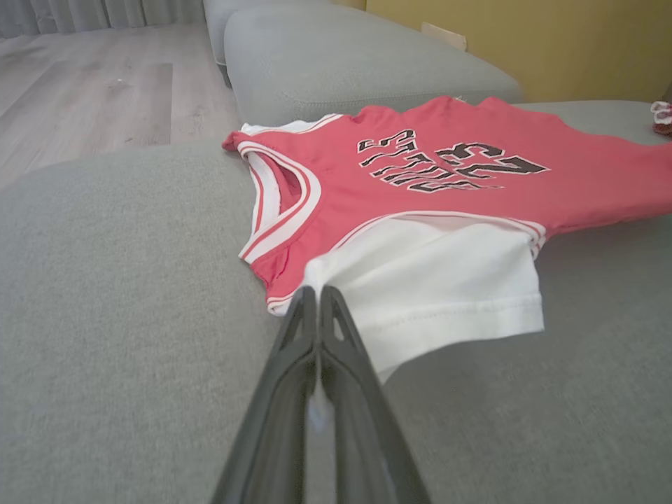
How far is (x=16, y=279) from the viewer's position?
0.23 meters

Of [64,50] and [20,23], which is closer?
[64,50]

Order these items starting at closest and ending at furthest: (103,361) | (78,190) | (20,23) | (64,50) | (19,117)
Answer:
(103,361) < (78,190) < (19,117) < (64,50) < (20,23)

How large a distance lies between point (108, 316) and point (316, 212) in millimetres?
155

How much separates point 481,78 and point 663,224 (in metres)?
0.56

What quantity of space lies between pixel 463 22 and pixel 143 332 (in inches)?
44.59

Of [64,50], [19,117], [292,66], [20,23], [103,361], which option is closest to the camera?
[103,361]

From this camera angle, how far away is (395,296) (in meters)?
0.13

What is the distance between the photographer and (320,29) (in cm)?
94.7

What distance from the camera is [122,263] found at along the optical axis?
0.781 feet

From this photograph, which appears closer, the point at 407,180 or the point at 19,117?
the point at 407,180

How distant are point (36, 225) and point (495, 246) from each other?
13.88 inches

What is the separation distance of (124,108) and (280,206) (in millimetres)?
1583

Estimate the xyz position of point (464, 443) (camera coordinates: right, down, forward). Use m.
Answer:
(0.065, 0.096, 0.170)

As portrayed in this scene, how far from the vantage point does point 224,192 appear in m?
0.31

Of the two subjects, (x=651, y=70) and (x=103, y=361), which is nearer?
(x=103, y=361)

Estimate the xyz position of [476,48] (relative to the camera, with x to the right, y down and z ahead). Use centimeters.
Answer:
(37.4, -54.5, 94.4)

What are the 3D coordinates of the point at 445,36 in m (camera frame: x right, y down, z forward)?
(0.325, -0.644, 1.049)

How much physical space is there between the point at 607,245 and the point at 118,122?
1.62 metres

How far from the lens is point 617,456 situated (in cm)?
17.4

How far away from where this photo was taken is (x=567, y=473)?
166mm

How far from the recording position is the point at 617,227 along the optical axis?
0.961 ft

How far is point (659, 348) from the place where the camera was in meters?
0.22
